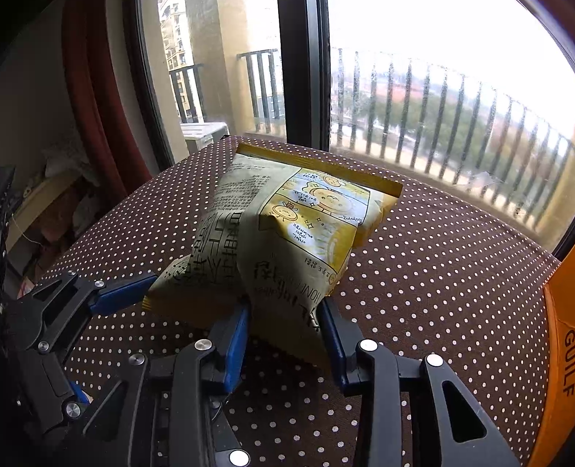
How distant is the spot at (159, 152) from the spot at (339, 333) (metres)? 1.176 m.
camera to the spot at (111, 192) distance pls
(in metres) 0.867 m.
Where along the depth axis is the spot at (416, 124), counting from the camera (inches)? 14.0 in.
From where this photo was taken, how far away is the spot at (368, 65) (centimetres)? 32.6 cm.
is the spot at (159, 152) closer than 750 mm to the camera Nope.
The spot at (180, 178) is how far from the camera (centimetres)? 28.6 cm.
